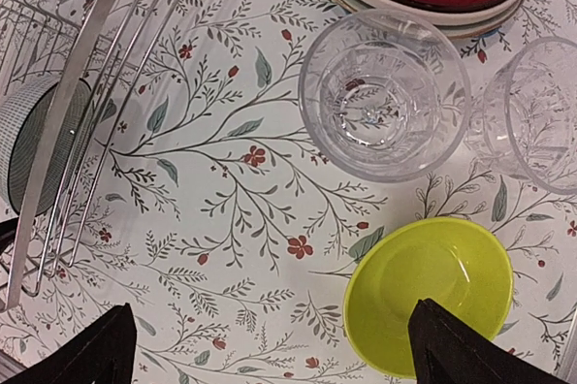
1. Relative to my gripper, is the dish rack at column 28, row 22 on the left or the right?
left
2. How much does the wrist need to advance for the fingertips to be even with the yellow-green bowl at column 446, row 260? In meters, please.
0.092
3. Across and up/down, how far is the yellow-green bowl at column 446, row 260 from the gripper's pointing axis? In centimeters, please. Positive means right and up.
12.7, -6.8
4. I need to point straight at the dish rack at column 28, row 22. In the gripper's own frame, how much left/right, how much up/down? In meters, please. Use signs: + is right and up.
-0.295, 0.104
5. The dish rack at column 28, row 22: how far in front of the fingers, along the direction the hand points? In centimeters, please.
29.1
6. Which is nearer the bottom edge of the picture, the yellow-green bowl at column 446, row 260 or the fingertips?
the fingertips
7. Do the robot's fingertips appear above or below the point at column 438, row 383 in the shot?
above
